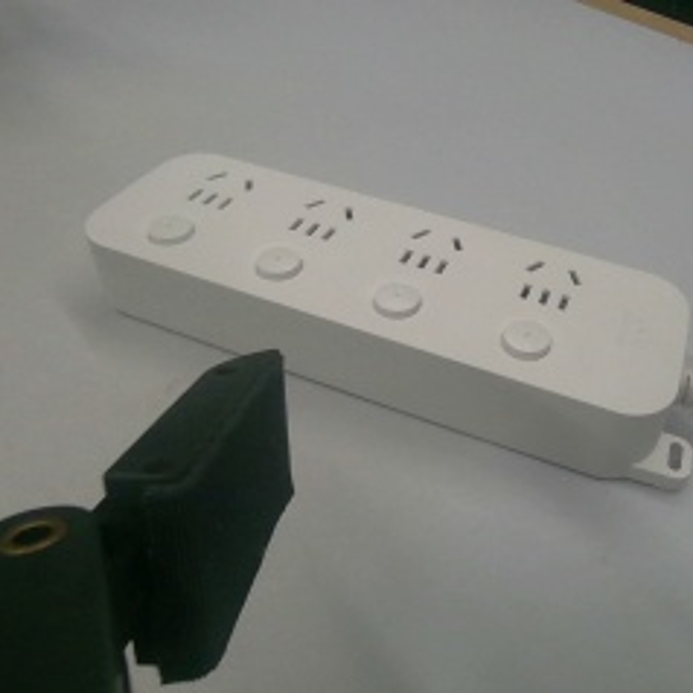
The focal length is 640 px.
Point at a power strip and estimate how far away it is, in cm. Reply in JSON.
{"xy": [511, 339], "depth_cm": 18.7}
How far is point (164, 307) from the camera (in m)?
0.216
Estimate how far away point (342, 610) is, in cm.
16.1
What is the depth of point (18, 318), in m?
0.224
